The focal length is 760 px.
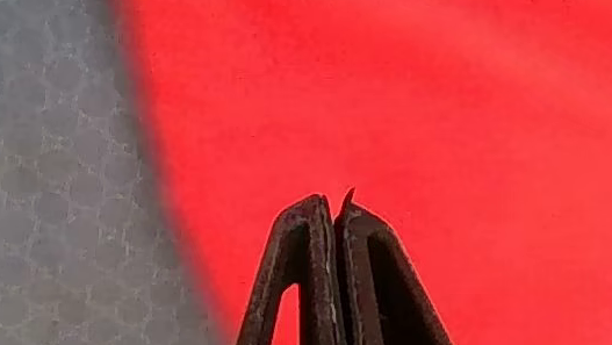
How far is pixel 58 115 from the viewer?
0.154m

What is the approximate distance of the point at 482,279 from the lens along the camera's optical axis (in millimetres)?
204

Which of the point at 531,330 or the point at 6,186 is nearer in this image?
the point at 6,186

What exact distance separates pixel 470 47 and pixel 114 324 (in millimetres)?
105

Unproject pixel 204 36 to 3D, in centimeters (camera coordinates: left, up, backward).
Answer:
(2.2, 2.8, -16.3)

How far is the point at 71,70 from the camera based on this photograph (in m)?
0.153

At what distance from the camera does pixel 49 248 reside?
0.518 feet

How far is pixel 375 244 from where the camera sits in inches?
4.47

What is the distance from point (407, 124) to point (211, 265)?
5.8cm

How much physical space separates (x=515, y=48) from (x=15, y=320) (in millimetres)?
132

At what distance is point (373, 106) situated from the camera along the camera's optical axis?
0.183 m

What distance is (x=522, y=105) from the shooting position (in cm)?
19.5

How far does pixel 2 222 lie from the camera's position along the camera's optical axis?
6.05 inches

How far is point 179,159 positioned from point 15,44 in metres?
0.041

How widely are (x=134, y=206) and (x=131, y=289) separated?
0.064 ft

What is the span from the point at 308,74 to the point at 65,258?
67mm

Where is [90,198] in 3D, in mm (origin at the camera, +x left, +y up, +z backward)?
(46, -6, -159)

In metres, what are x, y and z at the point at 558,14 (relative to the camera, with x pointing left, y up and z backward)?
(-0.061, 0.038, -0.192)

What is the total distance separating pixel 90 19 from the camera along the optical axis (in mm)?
153
